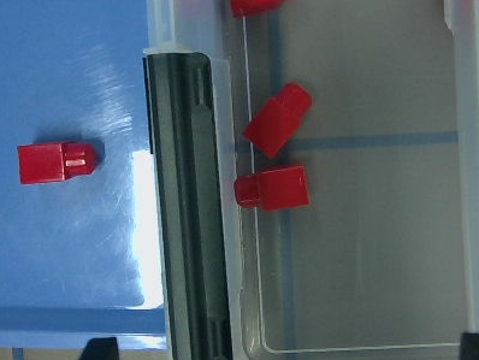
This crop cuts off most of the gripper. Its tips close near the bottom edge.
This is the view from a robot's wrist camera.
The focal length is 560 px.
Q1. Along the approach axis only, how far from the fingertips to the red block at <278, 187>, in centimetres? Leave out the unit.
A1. 26.7

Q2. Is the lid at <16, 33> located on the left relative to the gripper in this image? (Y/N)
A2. Y

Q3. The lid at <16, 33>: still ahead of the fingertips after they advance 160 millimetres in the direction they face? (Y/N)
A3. Y

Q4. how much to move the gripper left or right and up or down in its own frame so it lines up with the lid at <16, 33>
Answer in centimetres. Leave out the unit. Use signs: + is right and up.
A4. [-20.5, 11.7]

